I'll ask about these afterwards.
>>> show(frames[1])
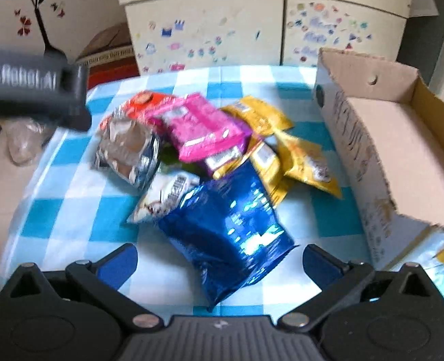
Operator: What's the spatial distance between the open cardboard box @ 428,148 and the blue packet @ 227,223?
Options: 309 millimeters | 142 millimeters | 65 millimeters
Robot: 309 millimeters
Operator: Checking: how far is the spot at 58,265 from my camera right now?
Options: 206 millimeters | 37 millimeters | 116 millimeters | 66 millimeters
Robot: 206 millimeters
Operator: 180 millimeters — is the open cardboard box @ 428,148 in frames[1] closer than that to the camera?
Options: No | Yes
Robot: No
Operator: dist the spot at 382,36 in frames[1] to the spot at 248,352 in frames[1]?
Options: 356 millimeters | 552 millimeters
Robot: 552 millimeters
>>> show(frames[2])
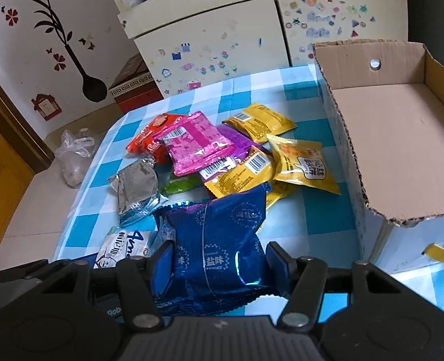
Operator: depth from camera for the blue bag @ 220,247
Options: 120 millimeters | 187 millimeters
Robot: 120 millimeters
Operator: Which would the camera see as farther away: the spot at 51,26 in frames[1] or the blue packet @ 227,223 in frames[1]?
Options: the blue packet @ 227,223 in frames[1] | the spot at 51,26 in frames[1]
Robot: the spot at 51,26 in frames[1]
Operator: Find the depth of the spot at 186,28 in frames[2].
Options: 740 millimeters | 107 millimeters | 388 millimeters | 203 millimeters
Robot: 388 millimeters
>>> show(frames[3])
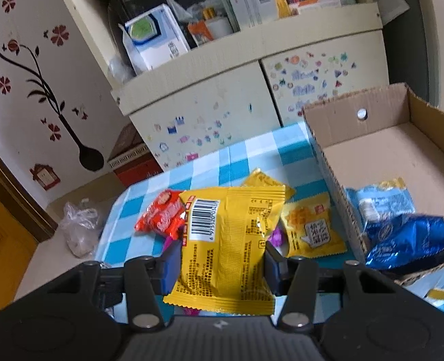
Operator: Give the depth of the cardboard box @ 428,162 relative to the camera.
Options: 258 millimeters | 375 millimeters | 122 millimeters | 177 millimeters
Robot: 258 millimeters
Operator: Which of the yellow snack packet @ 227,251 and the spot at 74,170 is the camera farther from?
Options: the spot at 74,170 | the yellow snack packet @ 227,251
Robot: the spot at 74,170
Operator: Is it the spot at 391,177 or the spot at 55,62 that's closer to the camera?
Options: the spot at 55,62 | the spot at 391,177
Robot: the spot at 391,177
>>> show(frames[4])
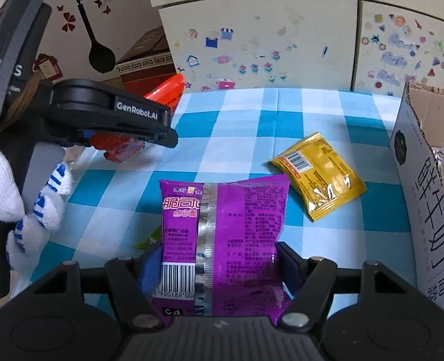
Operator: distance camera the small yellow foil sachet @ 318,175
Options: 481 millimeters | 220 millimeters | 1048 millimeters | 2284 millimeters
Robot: 220 millimeters
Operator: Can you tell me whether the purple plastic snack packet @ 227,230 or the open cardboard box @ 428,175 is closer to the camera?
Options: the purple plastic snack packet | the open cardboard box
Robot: the purple plastic snack packet
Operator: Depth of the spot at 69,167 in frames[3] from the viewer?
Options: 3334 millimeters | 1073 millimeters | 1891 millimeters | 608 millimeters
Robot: 1073 millimeters
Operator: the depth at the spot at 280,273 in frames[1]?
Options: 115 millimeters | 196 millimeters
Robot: 196 millimeters
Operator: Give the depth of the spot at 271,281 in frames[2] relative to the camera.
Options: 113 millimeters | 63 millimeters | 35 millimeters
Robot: 113 millimeters
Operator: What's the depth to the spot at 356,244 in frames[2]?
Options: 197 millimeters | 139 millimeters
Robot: 197 millimeters
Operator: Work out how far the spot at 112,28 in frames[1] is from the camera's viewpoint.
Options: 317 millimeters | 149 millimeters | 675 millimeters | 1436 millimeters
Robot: 675 millimeters
